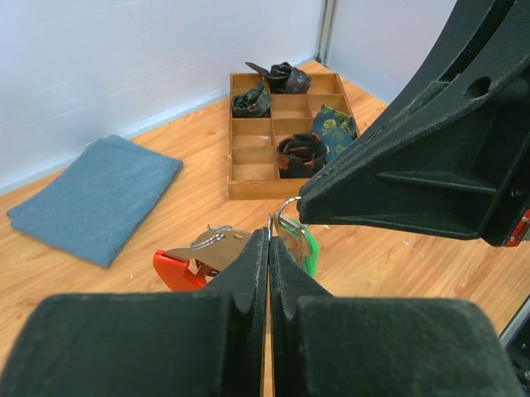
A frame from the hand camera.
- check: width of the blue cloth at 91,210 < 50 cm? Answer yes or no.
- Yes
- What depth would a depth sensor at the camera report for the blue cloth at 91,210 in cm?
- 54.8 cm
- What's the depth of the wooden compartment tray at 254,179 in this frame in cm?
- 61.7 cm
